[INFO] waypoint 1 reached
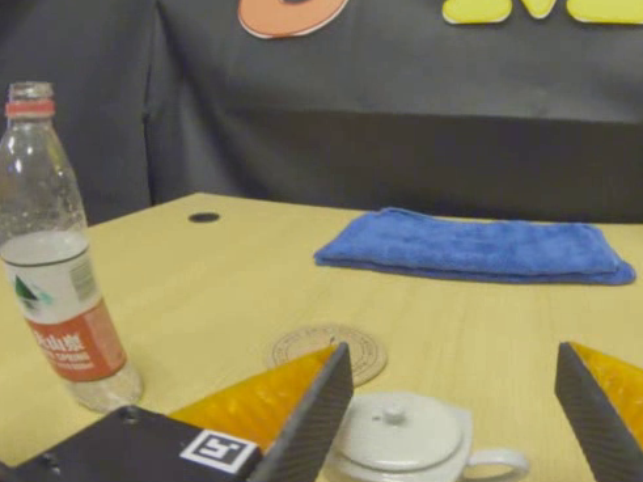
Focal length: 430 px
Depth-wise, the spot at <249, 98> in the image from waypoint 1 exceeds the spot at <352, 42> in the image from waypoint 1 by 127 millimetres.
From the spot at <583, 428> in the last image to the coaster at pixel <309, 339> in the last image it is 261 millimetres.
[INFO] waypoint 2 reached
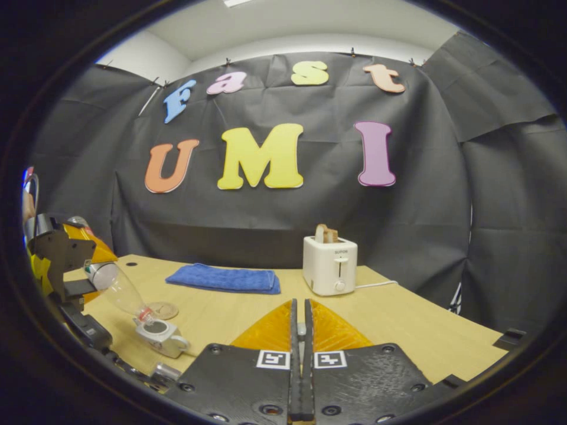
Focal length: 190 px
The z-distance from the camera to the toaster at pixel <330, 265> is 451 millimetres.
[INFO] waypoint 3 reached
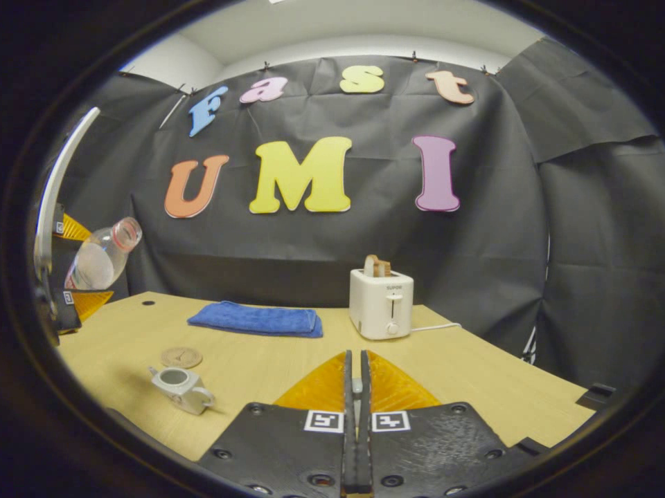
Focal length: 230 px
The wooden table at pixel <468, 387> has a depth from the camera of 231 millimetres.
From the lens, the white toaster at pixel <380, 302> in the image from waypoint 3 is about 454 millimetres away.
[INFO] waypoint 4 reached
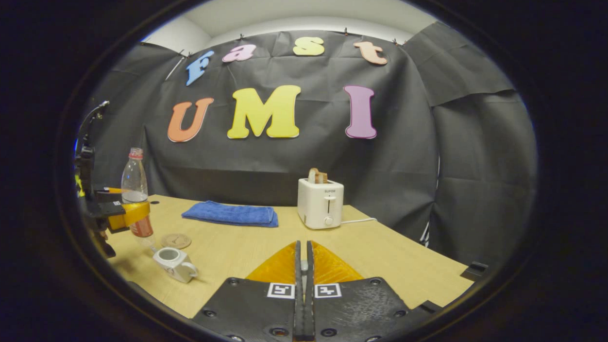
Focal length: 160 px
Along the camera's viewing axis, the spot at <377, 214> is 649 millimetres out.
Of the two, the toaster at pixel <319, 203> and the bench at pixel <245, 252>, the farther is the toaster.
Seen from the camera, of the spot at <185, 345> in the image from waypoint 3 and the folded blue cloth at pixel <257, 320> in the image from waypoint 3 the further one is the folded blue cloth at pixel <257, 320> in the image from waypoint 3.
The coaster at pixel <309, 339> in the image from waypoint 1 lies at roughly 347 millimetres from the camera.
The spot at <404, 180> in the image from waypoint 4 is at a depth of 613 millimetres.
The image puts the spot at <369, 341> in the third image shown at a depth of 458 millimetres.
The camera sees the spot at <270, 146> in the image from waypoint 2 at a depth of 723 millimetres.
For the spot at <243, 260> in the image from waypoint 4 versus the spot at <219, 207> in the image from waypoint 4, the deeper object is the spot at <219, 207> in the image from waypoint 4.
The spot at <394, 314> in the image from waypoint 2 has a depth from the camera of 308 millimetres.
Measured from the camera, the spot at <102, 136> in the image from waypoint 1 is 876 millimetres away.
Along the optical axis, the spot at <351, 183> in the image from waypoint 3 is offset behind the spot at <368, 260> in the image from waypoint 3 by 94 millimetres.
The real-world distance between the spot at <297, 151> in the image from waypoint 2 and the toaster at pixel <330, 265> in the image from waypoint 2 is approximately 493 millimetres.
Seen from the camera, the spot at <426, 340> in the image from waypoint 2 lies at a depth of 180 millimetres.
